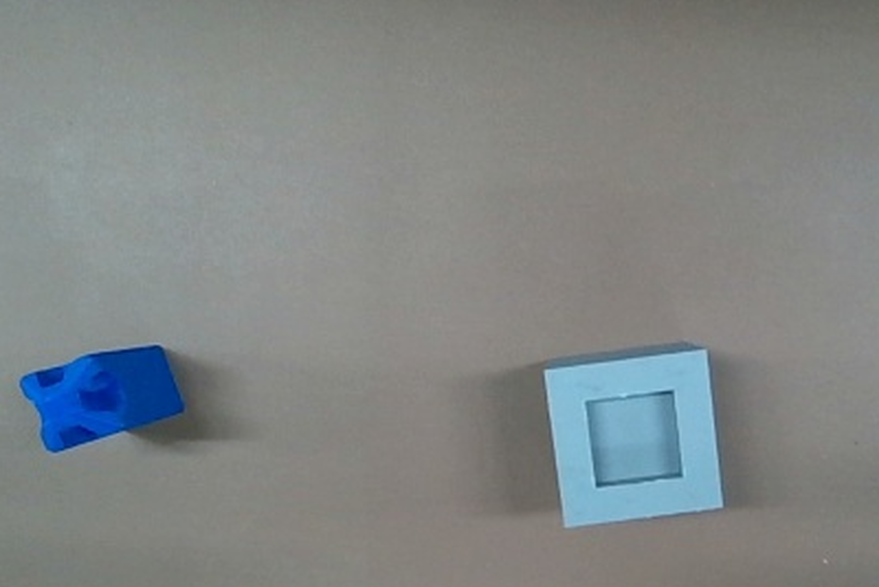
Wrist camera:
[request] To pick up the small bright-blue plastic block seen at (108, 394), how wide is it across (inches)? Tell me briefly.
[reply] The small bright-blue plastic block seen at (108, 394) is roughly 1.8 in across.
